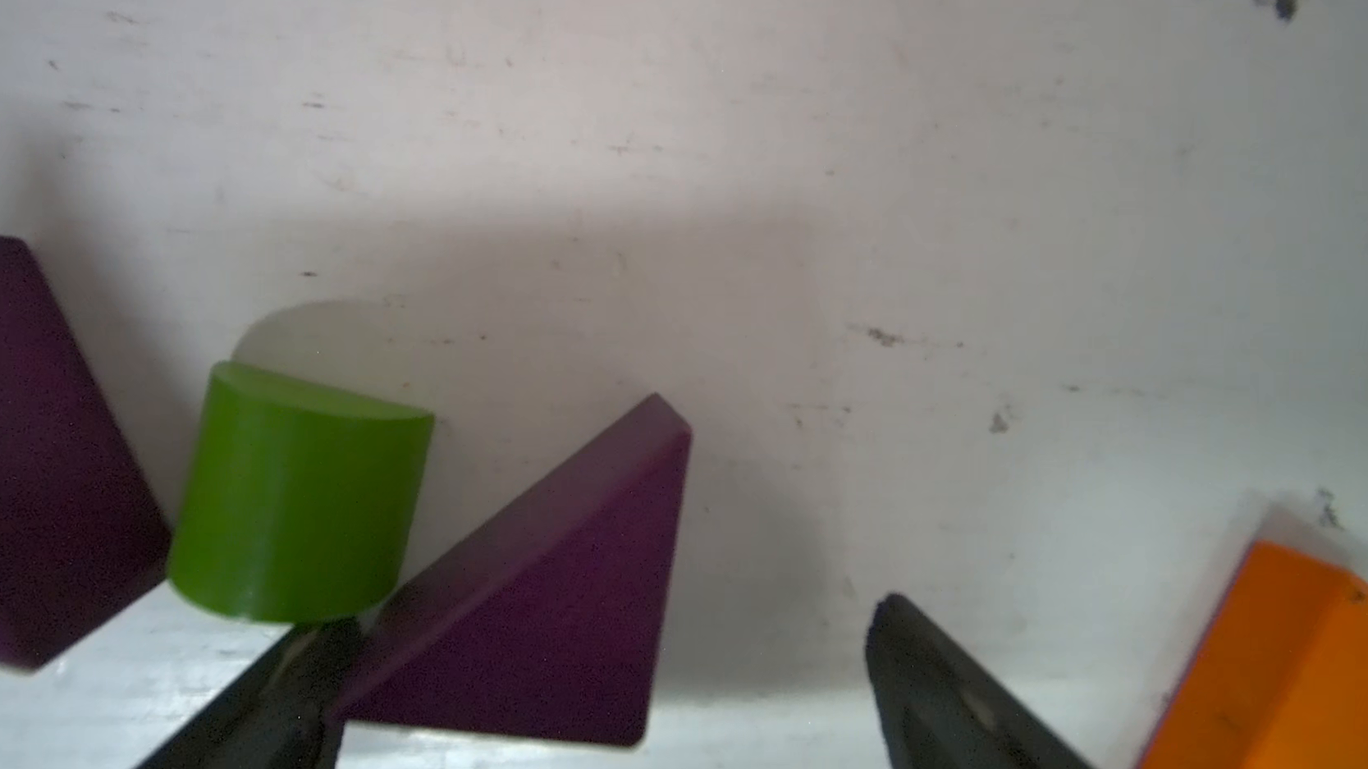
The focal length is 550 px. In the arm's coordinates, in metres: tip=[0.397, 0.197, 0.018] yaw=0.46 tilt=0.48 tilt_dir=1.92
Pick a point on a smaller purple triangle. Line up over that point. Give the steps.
Smaller purple triangle: pixel (558, 591)
Going straight down, the gripper lands at: (617, 627)
Error right in the image ~ -0.010 m
Error up in the image ~ 0.016 m
Image right, in the arm's axes = (cos(yaw), sin(yaw)) = (cos(0.46), sin(0.46)) = (0.896, 0.444)
Image up, in the arm's axes = (-sin(yaw), cos(yaw)) = (-0.444, 0.896)
Move = error right * image right + error up * image up = -0.010 * (0.896, 0.444) + 0.016 * (-0.444, 0.896) = (-0.016, 0.010) m
New position = tip + move = (0.397, 0.197) + (-0.016, 0.010) = (0.381, 0.207) m
Length of the move = sqrt((-0.016)**2 + 0.010**2) = 0.019 m
Lined up before moving (within 0.02 m)? 0.019 < 0.02, so yes
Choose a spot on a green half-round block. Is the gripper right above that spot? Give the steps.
Green half-round block: pixel (295, 498)
Going straight down, the gripper lands at: (617, 627)
Error right in the image ~ -0.048 m
Error up in the image ~ 0.024 m
Image right, in the arm's axes = (cos(yaw), sin(yaw)) = (cos(0.46), sin(0.46)) = (0.896, 0.444)
Image up, in the arm's axes = (-sin(yaw), cos(yaw)) = (-0.444, 0.896)
Move = error right * image right + error up * image up = -0.048 * (0.896, 0.444) + 0.024 * (-0.444, 0.896) = (-0.054, 0.000) m
New position = tip + move = (0.397, 0.197) + (-0.054, 0.000) = (0.343, 0.197) m
Length of the move = sqrt((-0.054)**2 + 0.000**2) = 0.054 m
Lined up (within 0.02 m)? 0.054 >= 0.02, so no
